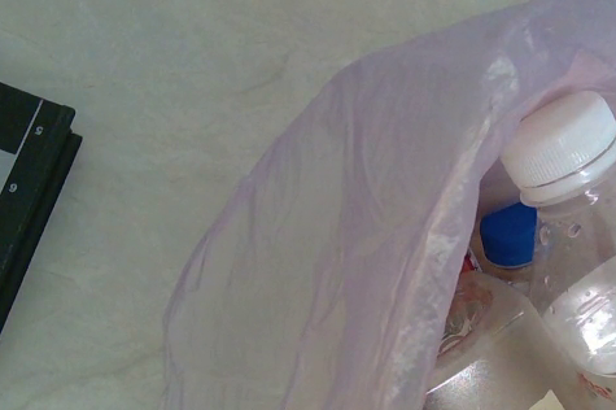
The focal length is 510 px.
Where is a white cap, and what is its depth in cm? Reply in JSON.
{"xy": [572, 131], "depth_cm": 14.2}
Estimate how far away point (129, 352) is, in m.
0.342
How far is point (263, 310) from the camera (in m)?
0.363
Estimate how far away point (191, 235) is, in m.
0.371
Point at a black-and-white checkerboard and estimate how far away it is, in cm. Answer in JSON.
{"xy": [8, 140], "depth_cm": 30.2}
